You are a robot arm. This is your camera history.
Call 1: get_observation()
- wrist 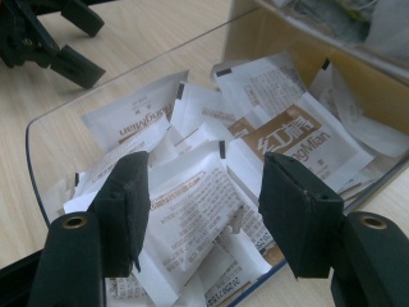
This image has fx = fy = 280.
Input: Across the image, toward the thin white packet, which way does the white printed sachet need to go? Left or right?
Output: right
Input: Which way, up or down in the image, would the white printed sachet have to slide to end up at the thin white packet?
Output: up
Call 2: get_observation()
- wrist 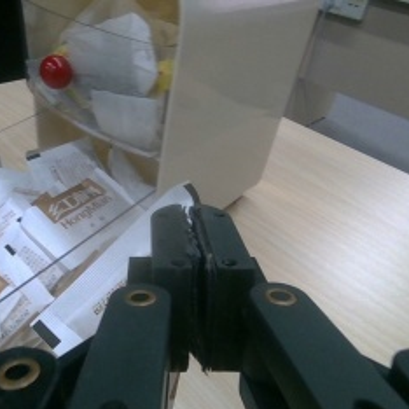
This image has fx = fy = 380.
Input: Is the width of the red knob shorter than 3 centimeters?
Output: Yes
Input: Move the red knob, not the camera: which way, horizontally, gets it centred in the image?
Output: right
